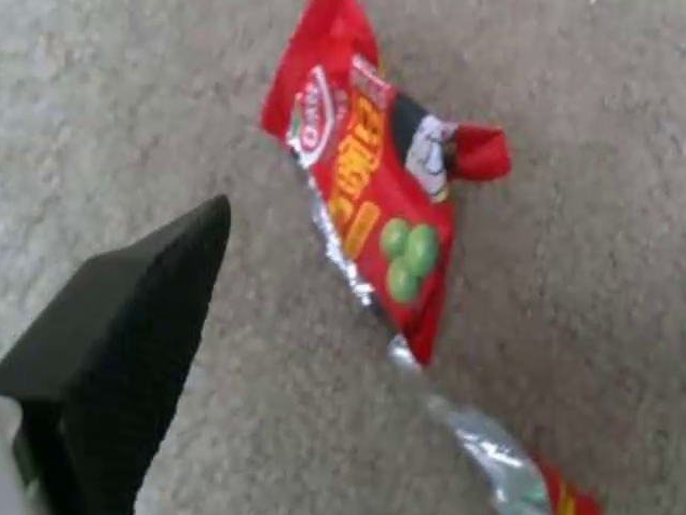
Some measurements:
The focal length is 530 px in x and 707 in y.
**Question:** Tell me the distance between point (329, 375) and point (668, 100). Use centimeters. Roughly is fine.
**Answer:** That's roughly 12 cm.

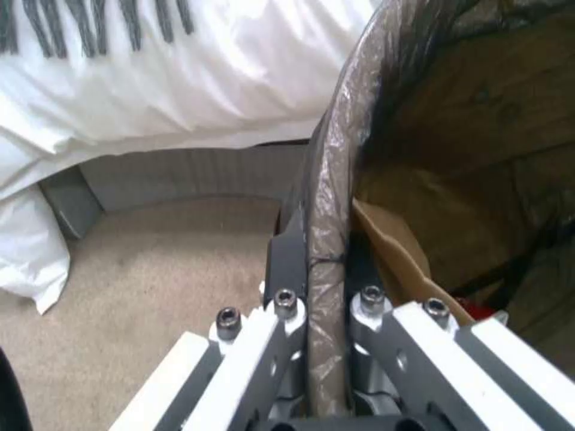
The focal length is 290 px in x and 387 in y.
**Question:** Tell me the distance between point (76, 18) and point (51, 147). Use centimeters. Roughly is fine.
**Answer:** That's roughly 25 cm.

